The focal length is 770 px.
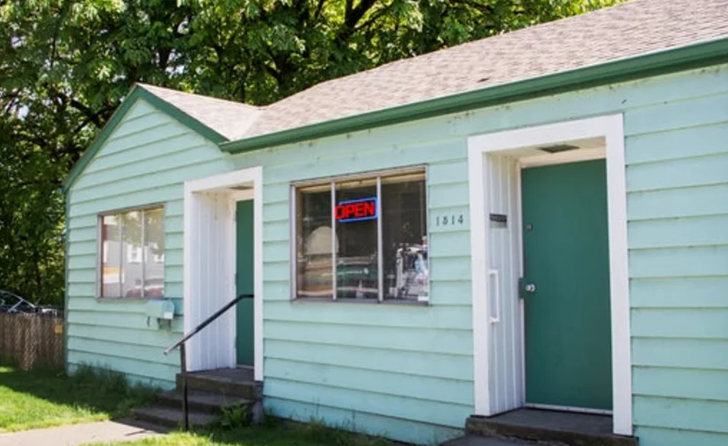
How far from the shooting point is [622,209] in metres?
5.67

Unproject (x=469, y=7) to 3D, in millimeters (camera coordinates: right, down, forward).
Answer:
(2237, -4555, 16401)

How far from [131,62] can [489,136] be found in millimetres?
10798

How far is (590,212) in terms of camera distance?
21.1 feet

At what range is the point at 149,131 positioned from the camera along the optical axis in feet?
34.5

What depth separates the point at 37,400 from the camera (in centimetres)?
1003

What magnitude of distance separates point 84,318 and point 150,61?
617 cm

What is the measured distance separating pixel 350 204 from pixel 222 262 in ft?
8.73

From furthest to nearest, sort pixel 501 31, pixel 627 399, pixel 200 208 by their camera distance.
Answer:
pixel 501 31
pixel 200 208
pixel 627 399

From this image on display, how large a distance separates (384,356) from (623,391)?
241 centimetres

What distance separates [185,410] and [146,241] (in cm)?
316

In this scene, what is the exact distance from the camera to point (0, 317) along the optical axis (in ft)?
48.0

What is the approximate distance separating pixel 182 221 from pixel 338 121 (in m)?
3.10

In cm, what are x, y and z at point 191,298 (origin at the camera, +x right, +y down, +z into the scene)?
(-214, 95, 945)

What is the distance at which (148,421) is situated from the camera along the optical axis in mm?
8613

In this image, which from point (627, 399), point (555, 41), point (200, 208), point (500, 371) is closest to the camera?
point (627, 399)

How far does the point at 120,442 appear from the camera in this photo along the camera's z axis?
748 centimetres

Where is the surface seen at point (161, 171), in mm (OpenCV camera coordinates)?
(-2715, -682, 10250)

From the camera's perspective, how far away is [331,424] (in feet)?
25.3

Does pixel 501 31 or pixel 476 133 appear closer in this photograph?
pixel 476 133

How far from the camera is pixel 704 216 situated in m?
5.30

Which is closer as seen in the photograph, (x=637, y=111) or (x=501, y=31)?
(x=637, y=111)

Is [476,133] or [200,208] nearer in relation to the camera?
[476,133]
